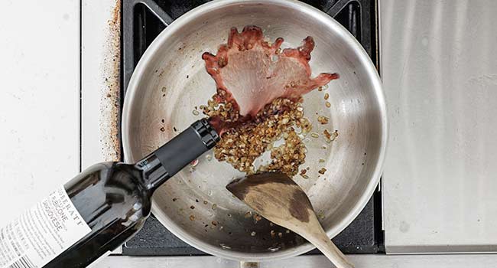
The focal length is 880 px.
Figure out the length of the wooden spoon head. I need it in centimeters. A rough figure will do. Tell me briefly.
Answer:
It measures roughly 10 centimeters.
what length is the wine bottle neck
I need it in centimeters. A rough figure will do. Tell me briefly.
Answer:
Somewhere around 8 centimeters.
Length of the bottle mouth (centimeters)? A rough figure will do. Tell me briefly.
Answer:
Looks like 3 centimeters.
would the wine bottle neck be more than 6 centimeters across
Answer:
No
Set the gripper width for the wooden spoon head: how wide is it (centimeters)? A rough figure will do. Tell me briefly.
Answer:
Best guess: 5 centimeters.
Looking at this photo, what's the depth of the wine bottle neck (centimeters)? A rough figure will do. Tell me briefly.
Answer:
It's roughly 84 centimeters from the lens.
